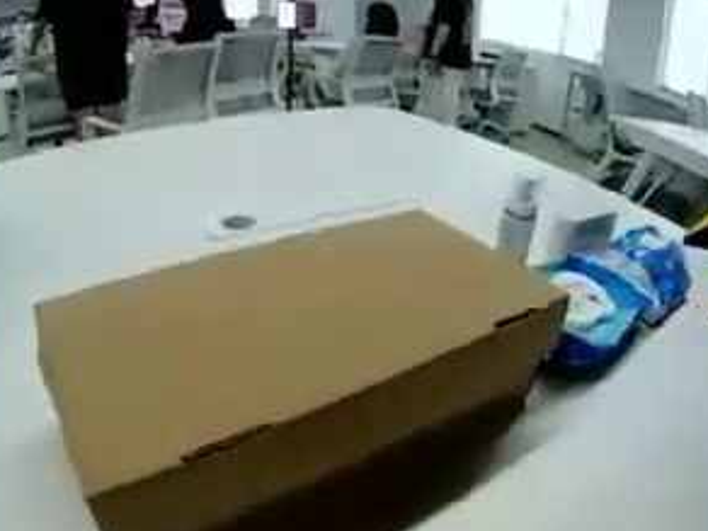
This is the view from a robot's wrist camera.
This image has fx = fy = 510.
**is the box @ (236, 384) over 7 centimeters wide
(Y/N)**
Y

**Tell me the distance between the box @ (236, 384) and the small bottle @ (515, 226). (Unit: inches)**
Approximately 13.1 inches

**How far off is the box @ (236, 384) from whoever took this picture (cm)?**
Approximately 22.3 centimeters

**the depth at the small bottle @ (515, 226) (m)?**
Approximately 0.432 meters

